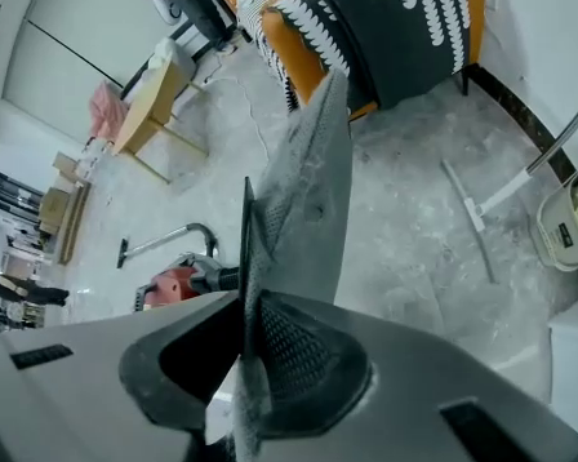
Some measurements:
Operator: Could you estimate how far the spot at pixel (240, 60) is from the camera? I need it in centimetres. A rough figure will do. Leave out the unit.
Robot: 130
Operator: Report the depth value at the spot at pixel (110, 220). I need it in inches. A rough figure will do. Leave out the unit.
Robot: 64
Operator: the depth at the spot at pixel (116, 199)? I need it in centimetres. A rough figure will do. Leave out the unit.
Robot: 170
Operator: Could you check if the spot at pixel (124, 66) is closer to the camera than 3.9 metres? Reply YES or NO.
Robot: YES
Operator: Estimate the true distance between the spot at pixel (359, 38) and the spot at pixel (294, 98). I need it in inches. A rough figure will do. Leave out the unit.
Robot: 11
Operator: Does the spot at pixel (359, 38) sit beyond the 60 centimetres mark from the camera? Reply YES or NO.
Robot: NO
